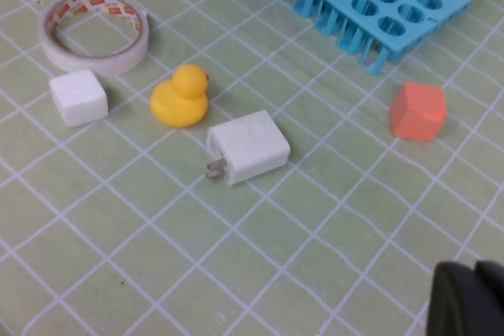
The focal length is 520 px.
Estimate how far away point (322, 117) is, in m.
0.49
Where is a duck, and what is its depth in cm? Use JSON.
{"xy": [181, 97], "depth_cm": 43.6}
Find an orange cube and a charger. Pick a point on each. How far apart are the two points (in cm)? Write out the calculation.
Orange cube: at (418, 110), depth: about 46.2 cm
Charger: at (249, 146), depth: about 41.5 cm
Offset in the image plane: about 15.0 cm
Depth offset = 46.2 - 41.5 = 4.7 cm
Straight-line distance = sqrt(offset in the image plane^2 + depth offset^2) = sqrt(15.0^2 + 4.7^2) = 15.7 cm
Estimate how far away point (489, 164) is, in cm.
49.2
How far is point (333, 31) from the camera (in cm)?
54.6
